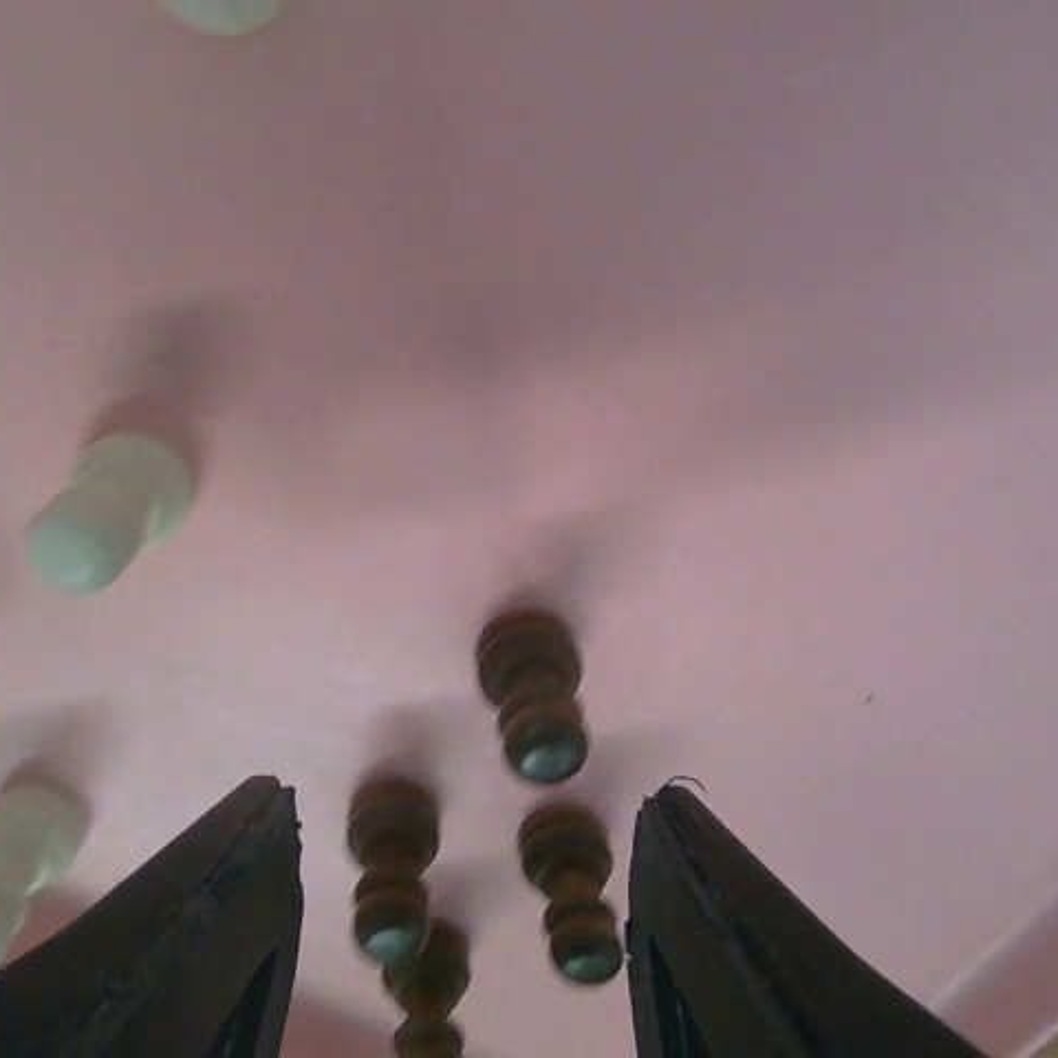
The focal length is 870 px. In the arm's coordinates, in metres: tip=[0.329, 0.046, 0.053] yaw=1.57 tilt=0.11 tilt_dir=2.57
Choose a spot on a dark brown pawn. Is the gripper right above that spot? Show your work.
Dark brown pawn: at (393, 816)
Spot straight below the gripper: (463, 664)
Offset right in the image ≈ -0.011 m
Offset up in the image ≈ -0.026 m
Image right, in the arm's axes = (cos(yaw), sin(yaw)) = (cos(1.57), sin(1.57)) = (0.001, 1.000)
Image up, in the arm's axes = (-sin(yaw), cos(yaw)) = (-1.000, 0.001)
Move = offset right × image right + offset up × image up = -0.011 × (0.001, 1.000) + (-0.026) × (-1.000, 0.001) = (0.026, -0.011) m
Goal = tip + move = (0.329, 0.046) + (0.026, -0.011) = (0.355, 0.035) m
Length of the move = √(0.026² + (-0.011)²) = 0.028 m
Lined up (within 0.02 m)? 0.028 ≥ 0.02, so no
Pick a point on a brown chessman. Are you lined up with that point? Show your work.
Brown chessman: at (565, 854)
Spot straight below the gripper: (463, 664)
Offset right in the image ≈ 0.017 m
Offset up in the image ≈ -0.033 m
Image right, in the arm's axes = (cos(yaw), sin(yaw)) = (cos(1.57), sin(1.57)) = (0.001, 1.000)
Image up, in the arm's axes = (-sin(yaw), cos(yaw)) = (-1.000, 0.001)
Move = offset right × image right + offset up × image up = 0.017 × (0.001, 1.000) + (-0.033) × (-1.000, 0.001) = (0.033, 0.017) m
Goal = tip + move = (0.329, 0.046) + (0.033, 0.017) = (0.362, 0.063) m
Length of the move = √(0.033² + 0.017²) = 0.037 m
Lined up (within 0.02 m)? 0.037 ≥ 0.02, so no
